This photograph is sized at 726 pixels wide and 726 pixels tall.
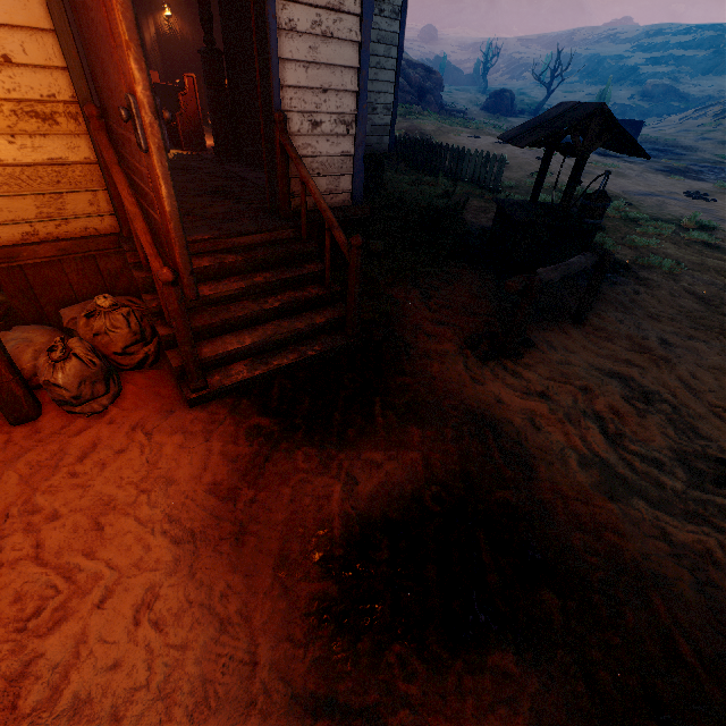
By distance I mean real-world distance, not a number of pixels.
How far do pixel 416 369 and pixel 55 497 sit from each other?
9.84 ft

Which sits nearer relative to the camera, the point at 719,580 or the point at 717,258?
the point at 719,580

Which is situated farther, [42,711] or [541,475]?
[541,475]

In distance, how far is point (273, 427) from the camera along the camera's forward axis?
2.97 metres

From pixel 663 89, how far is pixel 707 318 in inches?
2559

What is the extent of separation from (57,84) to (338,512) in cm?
385

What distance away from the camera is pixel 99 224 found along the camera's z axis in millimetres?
3404

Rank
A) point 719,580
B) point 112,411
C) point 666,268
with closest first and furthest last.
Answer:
1. point 719,580
2. point 112,411
3. point 666,268

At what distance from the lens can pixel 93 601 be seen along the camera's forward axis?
1901 millimetres

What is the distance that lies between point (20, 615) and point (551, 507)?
3.16 metres

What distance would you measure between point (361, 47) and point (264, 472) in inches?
177

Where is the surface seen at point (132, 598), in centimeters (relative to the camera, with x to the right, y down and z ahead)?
(-124, 126, 194)

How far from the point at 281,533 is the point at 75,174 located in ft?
11.3

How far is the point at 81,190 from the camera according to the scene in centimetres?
319

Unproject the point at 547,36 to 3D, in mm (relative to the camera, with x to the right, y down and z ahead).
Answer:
(39165, -69292, 77125)

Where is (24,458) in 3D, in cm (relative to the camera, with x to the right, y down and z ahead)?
(-237, 67, 254)

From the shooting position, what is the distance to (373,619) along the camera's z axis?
6.39 feet

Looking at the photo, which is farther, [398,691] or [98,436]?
[98,436]

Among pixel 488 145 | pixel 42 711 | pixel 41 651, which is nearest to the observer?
pixel 42 711

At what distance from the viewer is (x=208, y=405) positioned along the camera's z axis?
312 centimetres

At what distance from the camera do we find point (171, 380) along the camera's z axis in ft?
11.0

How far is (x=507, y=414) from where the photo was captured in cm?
327

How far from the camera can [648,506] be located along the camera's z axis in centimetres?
261
